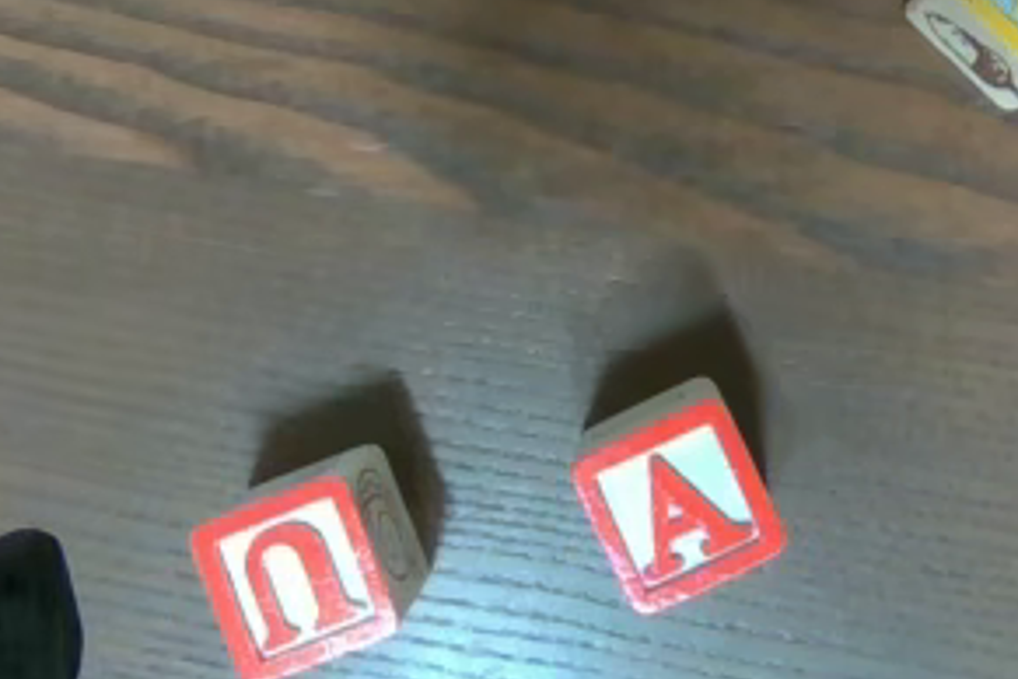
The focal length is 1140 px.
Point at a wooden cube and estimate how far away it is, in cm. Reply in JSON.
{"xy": [313, 558], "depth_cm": 19.9}
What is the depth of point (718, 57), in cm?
23.1
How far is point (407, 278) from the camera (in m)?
0.231
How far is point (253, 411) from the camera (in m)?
0.230
